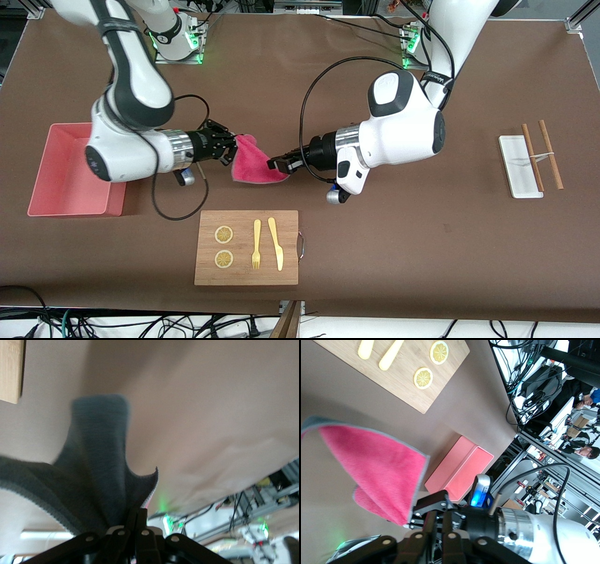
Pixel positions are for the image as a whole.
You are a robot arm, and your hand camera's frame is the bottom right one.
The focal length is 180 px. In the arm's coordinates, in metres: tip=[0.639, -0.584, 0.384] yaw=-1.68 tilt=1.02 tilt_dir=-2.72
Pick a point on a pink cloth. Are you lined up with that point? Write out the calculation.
Pink cloth: pixel (371, 461)
Where the gripper would land if lowered straight down: (316, 364)
Error right in the picture: about -0.015 m, after correcting for the viewing angle (in raw pixels, the point is right of the landing spot)
Error up in the picture: about -0.120 m
Picture right, in the arm's axes = (cos(yaw), sin(yaw)) = (cos(-1.68), sin(-1.68)) = (-0.109, -0.994)
Picture up, in the arm's axes = (-sin(yaw), cos(yaw)) = (0.994, -0.109)
Move = error right * picture right + error up * picture up = -0.015 * (-0.109, -0.994) + (-0.120) * (0.994, -0.109) = (-0.118, 0.028) m
New position = tip + move = (0.639, -0.584) + (-0.118, 0.028) = (0.521, -0.556) m
Distance to move = sqrt((-0.118)^2 + 0.028^2) = 0.121 m
Lined up (within 0.02 m)? 0.121 >= 0.02, so no
